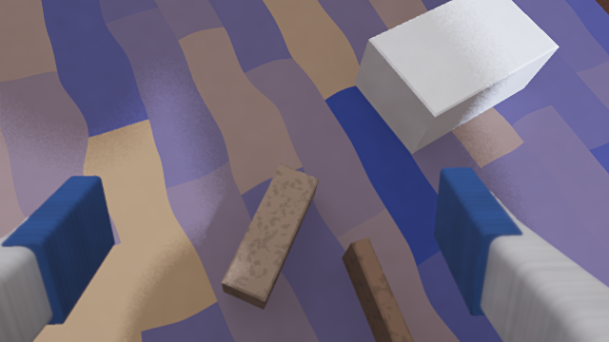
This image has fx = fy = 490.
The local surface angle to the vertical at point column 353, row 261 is 0 degrees.
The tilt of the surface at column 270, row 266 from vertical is 90 degrees.
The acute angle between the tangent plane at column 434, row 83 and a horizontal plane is 0 degrees.
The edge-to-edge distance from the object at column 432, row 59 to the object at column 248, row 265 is 4.7 centimetres.
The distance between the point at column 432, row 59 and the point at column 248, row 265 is 10.9 centimetres.
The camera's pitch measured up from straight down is 27 degrees.
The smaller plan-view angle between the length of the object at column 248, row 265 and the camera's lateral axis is 68 degrees.
